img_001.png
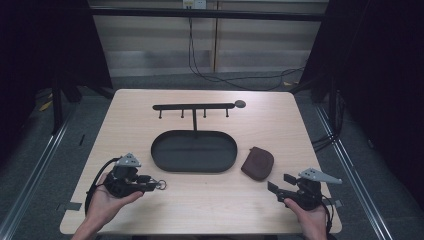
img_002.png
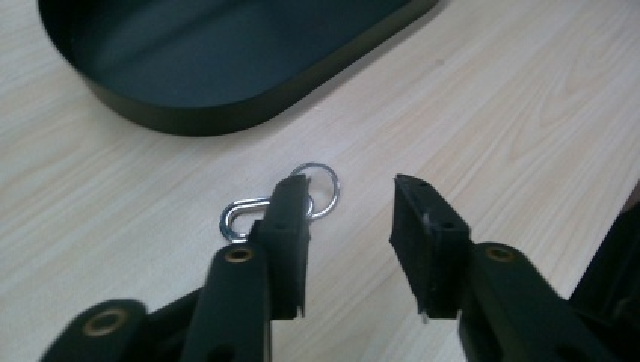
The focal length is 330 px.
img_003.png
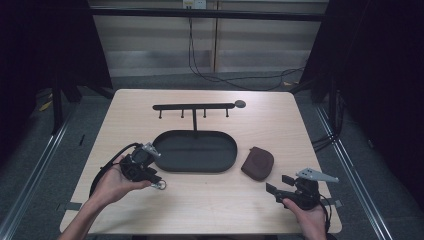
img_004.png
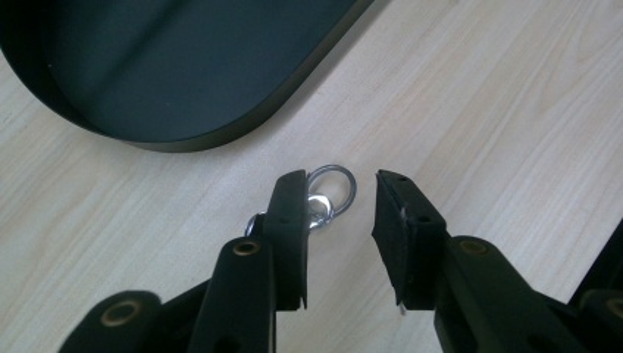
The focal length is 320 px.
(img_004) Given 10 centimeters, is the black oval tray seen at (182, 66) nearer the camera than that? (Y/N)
N
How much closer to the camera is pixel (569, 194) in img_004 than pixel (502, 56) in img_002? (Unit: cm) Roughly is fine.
6 centimeters
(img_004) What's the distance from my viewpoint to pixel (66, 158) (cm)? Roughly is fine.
~17 centimeters
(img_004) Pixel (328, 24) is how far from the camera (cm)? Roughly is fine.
~18 centimeters
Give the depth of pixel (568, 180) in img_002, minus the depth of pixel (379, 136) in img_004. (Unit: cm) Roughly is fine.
3 centimeters
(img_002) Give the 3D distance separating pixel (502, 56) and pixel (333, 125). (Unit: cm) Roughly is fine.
~15 centimeters
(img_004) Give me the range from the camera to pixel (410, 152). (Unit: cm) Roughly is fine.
~18 centimeters
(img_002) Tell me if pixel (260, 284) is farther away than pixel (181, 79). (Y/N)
N
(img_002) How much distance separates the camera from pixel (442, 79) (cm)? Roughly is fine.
~22 centimeters
